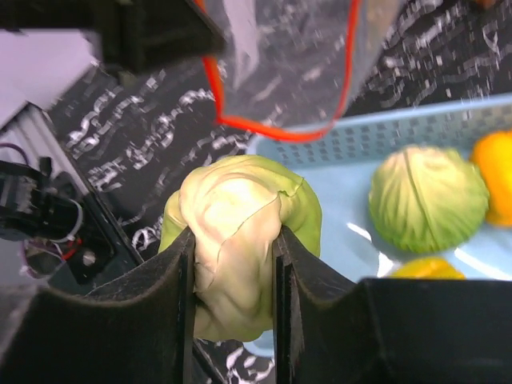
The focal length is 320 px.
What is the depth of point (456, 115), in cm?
28.0
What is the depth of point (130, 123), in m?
0.514
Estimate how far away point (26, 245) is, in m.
0.495
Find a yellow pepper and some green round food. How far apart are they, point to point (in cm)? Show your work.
Yellow pepper: at (491, 155), depth ≈ 27.6 cm
Green round food: at (429, 195), depth ≈ 25.5 cm
Offset in the image plane ≈ 7.6 cm
Depth offset = 27.6 − 25.5 = 2.1 cm
Straight-line distance = √(offset in the image plane² + depth offset²) = √(7.6² + 2.1²) = 7.9 cm
